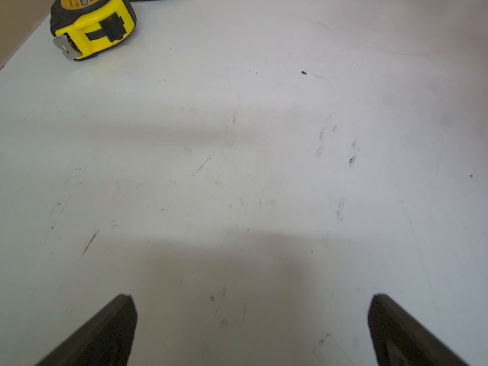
How far forward, along the gripper's axis, is the tape measure located at (93, 18) from the tips of the jaws (centimeters)? Round it.
18 centimetres forward.
How much left-right adjustment before the fingers are lined up with the tape measure located at (93, 18) (centimeters)? Round it.
14 centimetres left, approximately.
up or down in the picture so the gripper points at the tape measure located at (93, 18)
Should be up.
